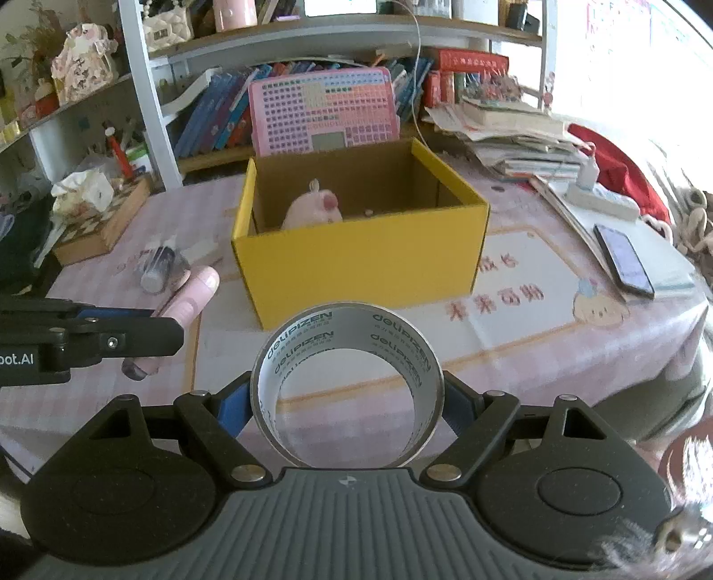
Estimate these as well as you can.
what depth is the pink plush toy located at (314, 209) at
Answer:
Depth: 39.1 cm.
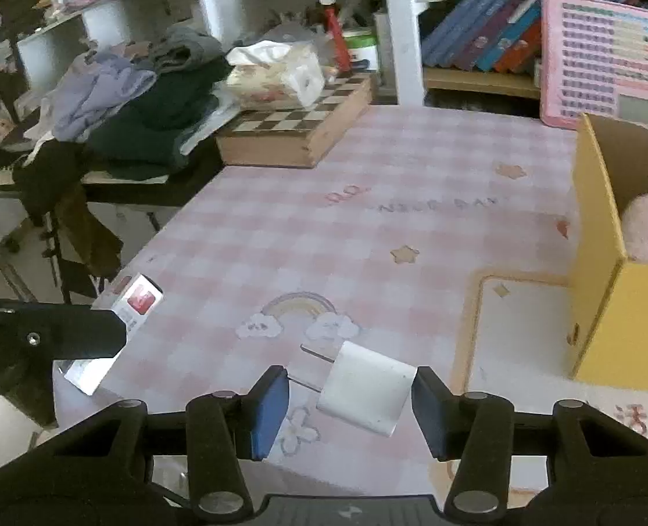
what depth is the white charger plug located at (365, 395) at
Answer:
Depth: 13.2 cm.
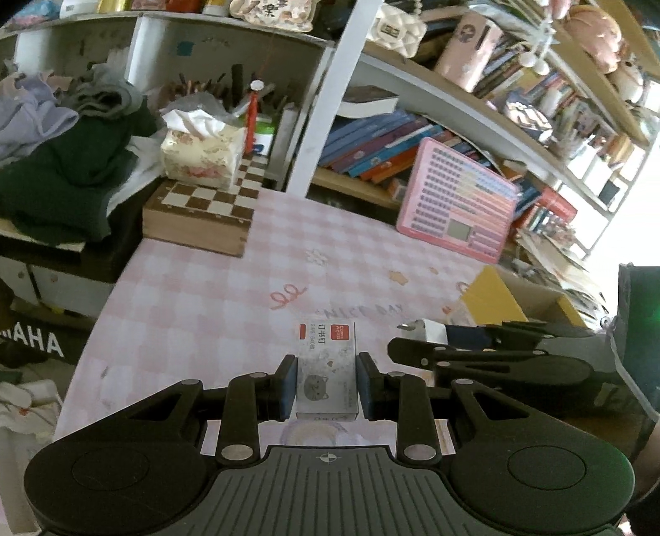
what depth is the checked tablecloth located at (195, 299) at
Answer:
Depth: 32.2 cm.
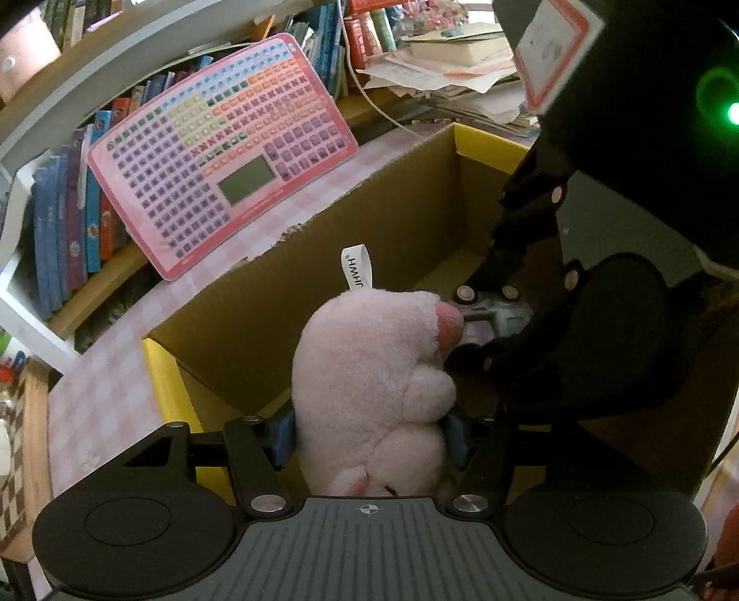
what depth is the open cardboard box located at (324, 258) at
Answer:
Depth: 20.1 cm.
